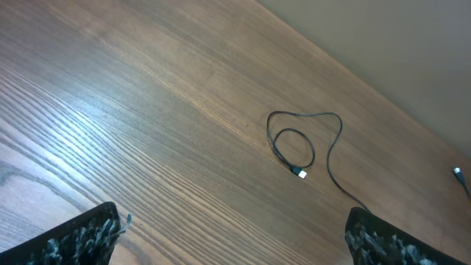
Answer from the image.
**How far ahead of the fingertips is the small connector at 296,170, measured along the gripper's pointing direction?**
Approx. 32 cm.

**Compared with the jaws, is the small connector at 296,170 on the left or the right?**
Right.

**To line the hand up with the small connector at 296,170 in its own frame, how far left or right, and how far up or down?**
Right 12 cm, then down 20 cm.

